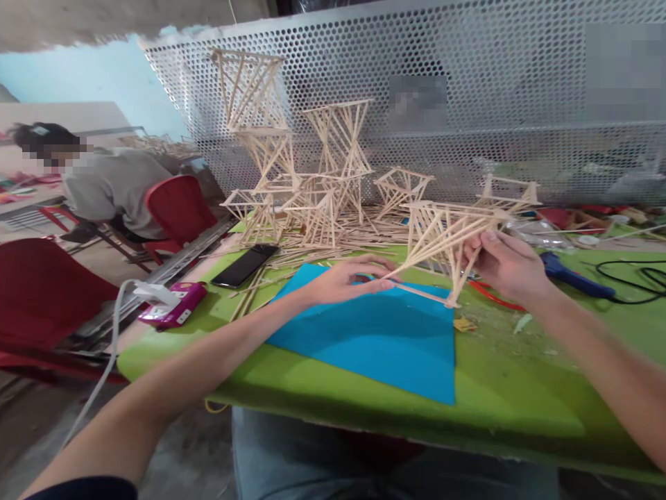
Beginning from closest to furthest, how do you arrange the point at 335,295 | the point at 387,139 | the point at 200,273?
the point at 335,295
the point at 200,273
the point at 387,139

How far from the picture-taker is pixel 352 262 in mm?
333

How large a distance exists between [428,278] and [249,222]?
44.3 cm

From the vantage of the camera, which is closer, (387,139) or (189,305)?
(189,305)

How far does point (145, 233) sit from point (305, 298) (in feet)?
4.63

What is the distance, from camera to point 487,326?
32.8 cm

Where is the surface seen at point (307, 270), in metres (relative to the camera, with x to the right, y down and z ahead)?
(-0.054, 0.057, 0.460)

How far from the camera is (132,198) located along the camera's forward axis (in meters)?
1.13

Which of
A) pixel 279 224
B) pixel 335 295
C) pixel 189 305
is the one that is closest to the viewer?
pixel 335 295

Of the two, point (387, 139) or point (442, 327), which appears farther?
point (387, 139)

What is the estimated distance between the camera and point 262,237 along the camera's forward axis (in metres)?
0.57

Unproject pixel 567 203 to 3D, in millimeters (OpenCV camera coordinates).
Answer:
(659, -175, 613)

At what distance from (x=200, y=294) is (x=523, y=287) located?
19.73 inches

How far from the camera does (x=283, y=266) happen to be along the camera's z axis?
47.9cm

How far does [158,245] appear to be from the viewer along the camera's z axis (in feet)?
4.66

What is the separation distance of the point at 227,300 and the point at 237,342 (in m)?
0.16

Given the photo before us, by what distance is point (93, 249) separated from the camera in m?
1.97

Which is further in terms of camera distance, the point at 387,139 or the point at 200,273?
the point at 387,139

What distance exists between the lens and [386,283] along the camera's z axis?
0.29 meters

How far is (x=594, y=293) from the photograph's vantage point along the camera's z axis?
360 mm

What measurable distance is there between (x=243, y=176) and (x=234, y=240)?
0.26 meters

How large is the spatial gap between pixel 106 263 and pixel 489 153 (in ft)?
9.35

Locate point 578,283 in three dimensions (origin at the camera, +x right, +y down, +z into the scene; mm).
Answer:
(419, 77, 370)
